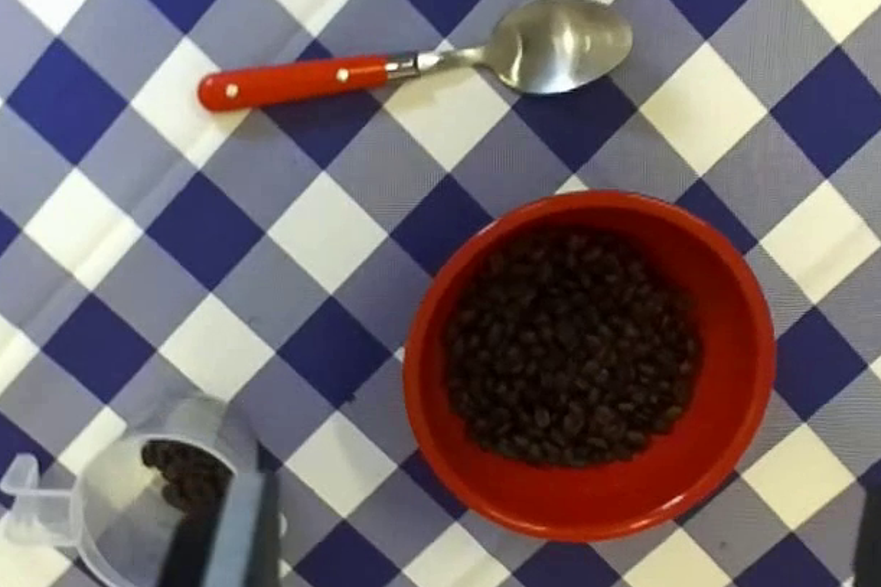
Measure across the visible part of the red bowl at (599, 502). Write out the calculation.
True size ≈ 16.5 cm
Edge pixels: (496, 521), (683, 209)
Apparent size = √((683 − 496)² + (521 − 209)²) = 364 px
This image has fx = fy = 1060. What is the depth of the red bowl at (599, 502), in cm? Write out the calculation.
Depth = focal length × true size / apparent size = 1060 × 16.5 / 364 = 48.0 cm
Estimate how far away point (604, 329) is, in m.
0.511
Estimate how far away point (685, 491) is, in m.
0.491
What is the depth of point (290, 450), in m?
0.546
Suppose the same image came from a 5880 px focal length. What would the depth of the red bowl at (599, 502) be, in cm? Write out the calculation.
Depth = focal length × true size / apparent size = 5880 × 16.5 / 364 = 266.5 cm
